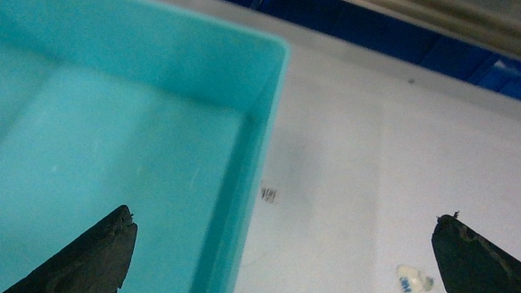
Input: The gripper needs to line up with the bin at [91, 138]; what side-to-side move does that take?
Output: left 0.158 m
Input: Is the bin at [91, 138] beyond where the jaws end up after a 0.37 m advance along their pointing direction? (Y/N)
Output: N
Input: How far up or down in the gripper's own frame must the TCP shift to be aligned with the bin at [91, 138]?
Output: down 0.095 m
